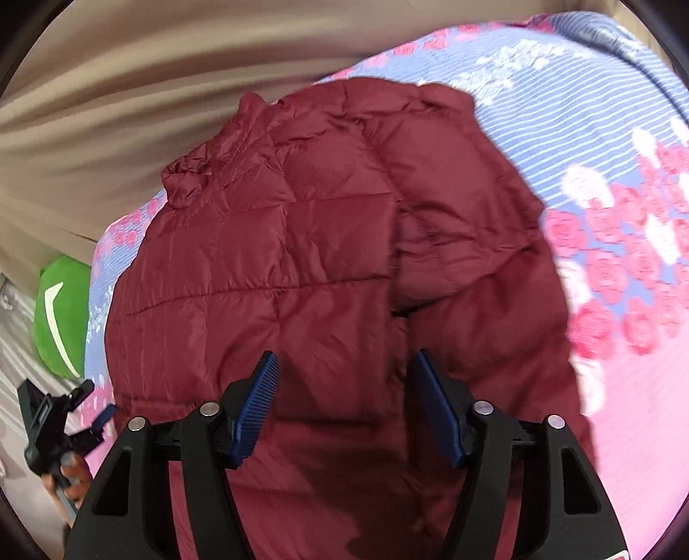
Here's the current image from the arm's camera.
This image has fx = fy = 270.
1. If I'm looking through this camera, how far away is point (317, 438)?
Around 12.0 centimeters.
2. Need the farther of point (361, 65) and point (486, 166) from the camera.
It would be point (361, 65).
3. Measure how far point (460, 427) and point (190, 137) are from each other.
Around 45.4 centimeters.
4. Give the 3D distance separating point (432, 481) and point (317, 438).
About 6.1 centimeters, straight-line.
